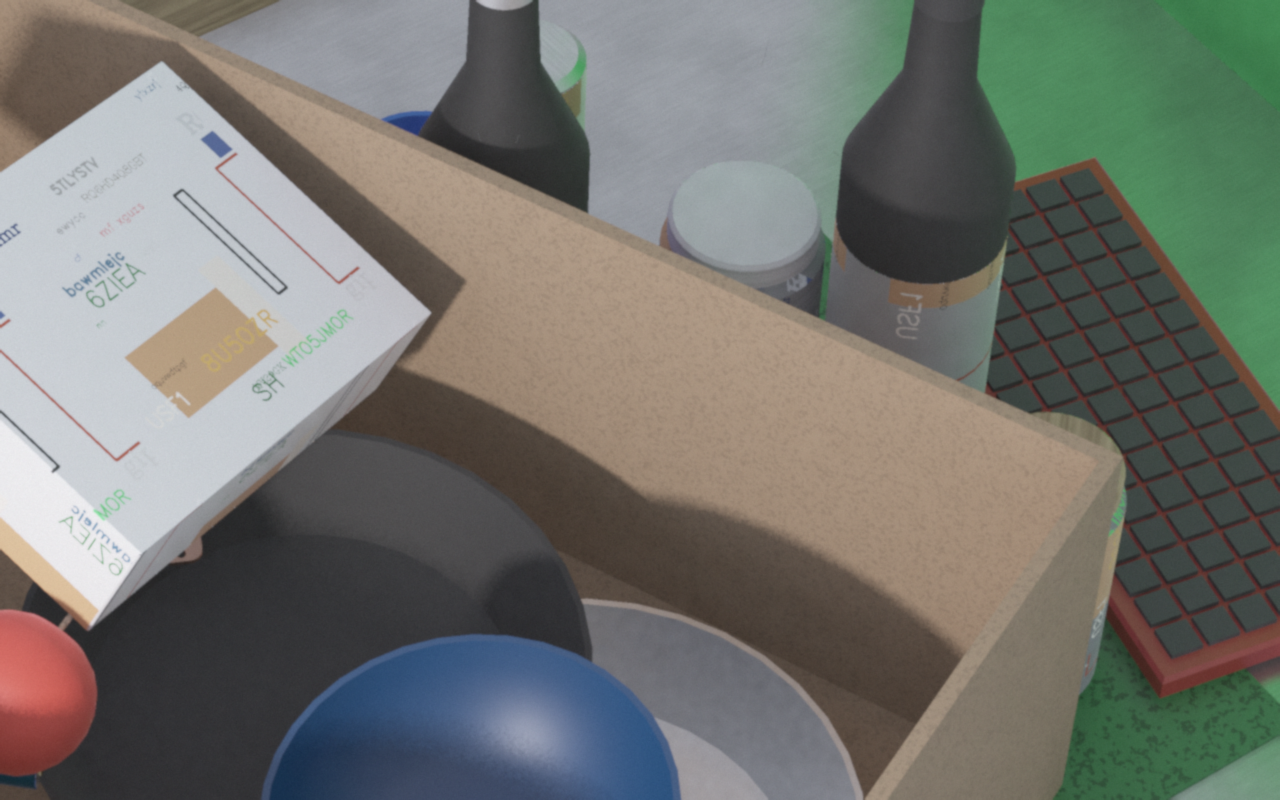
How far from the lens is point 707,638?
1.767 m

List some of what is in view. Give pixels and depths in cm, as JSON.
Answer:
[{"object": "box", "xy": [166, 337], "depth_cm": 164.6}]

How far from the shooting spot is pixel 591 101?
2051 millimetres

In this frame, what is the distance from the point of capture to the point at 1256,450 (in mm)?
1886

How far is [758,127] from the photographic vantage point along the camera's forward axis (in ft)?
6.701

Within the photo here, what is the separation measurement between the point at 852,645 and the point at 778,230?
18.8 centimetres

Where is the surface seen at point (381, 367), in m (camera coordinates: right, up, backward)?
(-0.110, 0.014, -1.726)

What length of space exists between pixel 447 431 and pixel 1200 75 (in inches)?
18.87

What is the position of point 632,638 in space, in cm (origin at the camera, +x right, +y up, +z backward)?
(-0.3, -10.4, -177.7)

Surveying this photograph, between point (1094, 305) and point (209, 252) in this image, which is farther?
point (1094, 305)

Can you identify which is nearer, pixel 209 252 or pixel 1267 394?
pixel 209 252

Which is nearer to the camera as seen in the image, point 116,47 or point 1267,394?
point 116,47

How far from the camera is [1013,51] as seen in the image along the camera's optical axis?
6.840 ft

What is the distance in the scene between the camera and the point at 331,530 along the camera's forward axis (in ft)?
5.807

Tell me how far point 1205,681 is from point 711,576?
0.226 meters

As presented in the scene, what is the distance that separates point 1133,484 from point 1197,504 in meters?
0.031

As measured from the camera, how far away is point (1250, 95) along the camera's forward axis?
6.789 ft

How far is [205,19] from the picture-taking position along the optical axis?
2.231m
